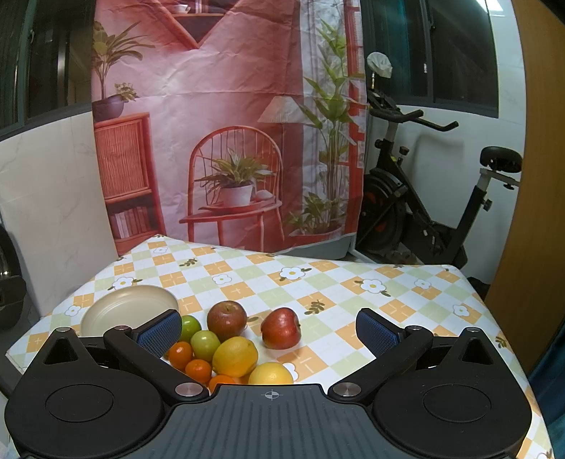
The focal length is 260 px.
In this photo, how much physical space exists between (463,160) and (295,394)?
1567mm

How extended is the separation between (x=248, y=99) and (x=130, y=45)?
1.726 feet

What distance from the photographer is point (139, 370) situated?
0.192 ft

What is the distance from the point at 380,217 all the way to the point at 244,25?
1188mm

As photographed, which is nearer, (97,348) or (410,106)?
(97,348)

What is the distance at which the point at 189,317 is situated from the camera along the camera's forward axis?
38.9 cm

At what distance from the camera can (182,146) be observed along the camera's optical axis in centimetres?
92.1

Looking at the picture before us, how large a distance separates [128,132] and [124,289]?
612 mm

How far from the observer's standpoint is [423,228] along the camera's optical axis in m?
1.082

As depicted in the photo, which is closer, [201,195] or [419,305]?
[419,305]

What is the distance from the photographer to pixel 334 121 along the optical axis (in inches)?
47.96

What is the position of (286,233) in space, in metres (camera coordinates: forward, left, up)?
(1.297, -0.020, -0.018)

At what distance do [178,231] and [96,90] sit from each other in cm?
65.1

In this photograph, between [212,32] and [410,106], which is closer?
[212,32]

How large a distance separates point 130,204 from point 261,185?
1.793 feet

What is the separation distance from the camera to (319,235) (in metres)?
1.400

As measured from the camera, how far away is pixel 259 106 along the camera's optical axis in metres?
1.016

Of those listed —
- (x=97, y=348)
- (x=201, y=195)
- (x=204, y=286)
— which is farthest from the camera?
(x=201, y=195)

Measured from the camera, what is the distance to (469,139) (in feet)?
3.703

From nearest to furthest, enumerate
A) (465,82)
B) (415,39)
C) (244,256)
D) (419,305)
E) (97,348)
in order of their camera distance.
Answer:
(97,348) < (419,305) < (244,256) < (465,82) < (415,39)

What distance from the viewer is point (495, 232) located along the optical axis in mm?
1091

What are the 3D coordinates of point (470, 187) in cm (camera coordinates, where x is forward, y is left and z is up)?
(118.1, -102.0, 24.4)

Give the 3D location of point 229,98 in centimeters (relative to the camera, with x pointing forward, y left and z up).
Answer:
(94.2, 20.0, 51.4)
